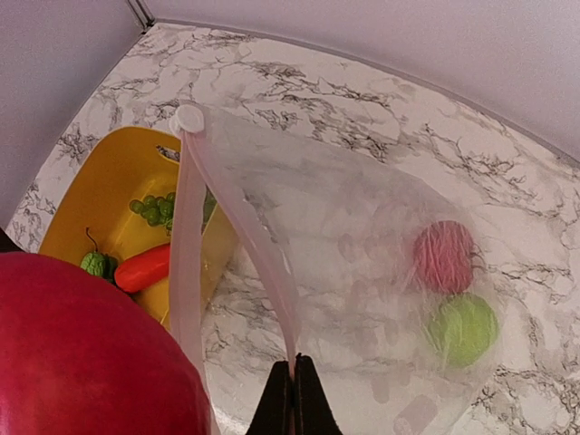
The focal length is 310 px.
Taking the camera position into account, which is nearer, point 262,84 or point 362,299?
point 362,299

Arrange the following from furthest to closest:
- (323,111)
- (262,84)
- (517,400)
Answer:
(262,84), (323,111), (517,400)

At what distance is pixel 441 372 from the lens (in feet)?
0.96

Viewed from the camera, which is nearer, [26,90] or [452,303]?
[452,303]

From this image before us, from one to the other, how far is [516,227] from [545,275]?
79mm

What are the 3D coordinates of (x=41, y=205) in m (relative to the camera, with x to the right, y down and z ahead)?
(-0.477, -0.019, 0.491)

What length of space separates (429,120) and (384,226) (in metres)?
0.18

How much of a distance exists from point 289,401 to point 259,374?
29.5 cm

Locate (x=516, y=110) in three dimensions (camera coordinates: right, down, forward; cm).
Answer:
(36.8, -16.5, 37.8)

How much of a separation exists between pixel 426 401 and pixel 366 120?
375mm

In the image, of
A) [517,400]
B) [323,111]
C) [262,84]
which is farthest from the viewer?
[262,84]

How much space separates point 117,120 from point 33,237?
0.28 metres

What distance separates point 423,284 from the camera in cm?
33.0

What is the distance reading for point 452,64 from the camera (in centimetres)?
39.0

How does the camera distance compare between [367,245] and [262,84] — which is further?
[262,84]

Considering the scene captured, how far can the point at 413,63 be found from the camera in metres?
0.43

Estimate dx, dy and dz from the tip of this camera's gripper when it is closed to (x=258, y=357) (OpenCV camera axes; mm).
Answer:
(-29, 117, 250)

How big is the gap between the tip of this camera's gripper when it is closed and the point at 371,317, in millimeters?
261

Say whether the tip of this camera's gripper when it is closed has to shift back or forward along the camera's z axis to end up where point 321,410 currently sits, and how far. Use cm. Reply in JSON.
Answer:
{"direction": "back", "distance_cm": 2.9}

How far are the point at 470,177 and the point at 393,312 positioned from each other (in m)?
0.21

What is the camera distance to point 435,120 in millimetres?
409

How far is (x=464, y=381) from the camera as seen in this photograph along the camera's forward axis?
11.31 inches

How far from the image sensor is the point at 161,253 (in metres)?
0.37

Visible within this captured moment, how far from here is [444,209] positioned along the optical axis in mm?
361

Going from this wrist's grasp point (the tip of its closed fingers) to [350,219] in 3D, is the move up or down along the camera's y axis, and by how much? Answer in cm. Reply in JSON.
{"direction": "up", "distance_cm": 4.6}

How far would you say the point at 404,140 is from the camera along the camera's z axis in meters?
0.41

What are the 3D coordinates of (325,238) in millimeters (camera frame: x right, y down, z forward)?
(51, 28, 362)
